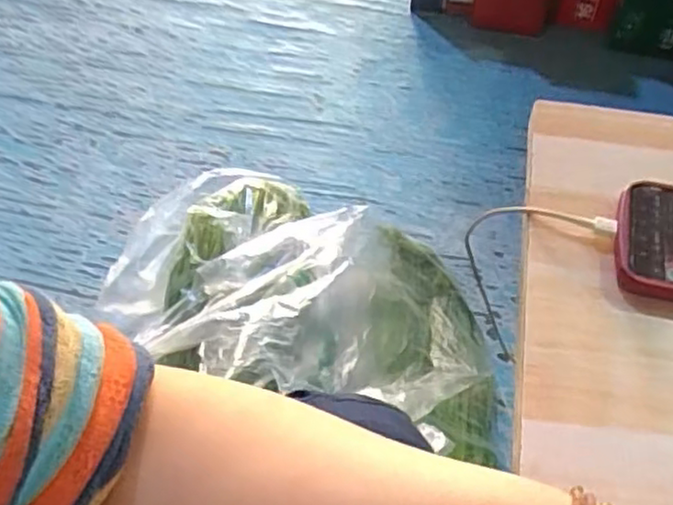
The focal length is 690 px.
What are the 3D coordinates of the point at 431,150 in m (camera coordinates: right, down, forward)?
(0.152, -0.160, 1.083)

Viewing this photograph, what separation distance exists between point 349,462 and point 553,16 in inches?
43.55

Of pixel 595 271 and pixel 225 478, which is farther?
pixel 595 271

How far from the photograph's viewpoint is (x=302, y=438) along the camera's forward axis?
0.279 meters

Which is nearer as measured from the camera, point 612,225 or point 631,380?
point 631,380

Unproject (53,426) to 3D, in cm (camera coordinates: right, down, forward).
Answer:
(-9.7, 6.1, 24.7)

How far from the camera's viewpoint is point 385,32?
1.208m

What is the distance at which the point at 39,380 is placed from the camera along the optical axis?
24.3 cm

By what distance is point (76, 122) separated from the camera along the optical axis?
1.132 metres

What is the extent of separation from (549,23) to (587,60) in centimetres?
9.4

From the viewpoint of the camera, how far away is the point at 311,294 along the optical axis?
723 mm

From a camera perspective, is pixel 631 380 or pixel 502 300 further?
pixel 502 300

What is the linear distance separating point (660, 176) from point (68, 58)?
106.3cm

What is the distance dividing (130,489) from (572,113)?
350 millimetres

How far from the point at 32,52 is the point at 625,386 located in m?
1.163

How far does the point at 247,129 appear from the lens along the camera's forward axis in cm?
113.0

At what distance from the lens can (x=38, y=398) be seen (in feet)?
0.785

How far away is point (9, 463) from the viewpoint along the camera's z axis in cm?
23.4

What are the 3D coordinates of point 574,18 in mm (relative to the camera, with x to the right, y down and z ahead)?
(413, -404, 1181)

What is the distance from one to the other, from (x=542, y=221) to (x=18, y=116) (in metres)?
0.967

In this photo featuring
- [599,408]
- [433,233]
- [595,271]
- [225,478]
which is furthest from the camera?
[433,233]

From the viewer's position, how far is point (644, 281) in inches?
14.49

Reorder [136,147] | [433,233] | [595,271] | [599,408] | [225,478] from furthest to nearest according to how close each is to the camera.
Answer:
1. [136,147]
2. [433,233]
3. [595,271]
4. [599,408]
5. [225,478]
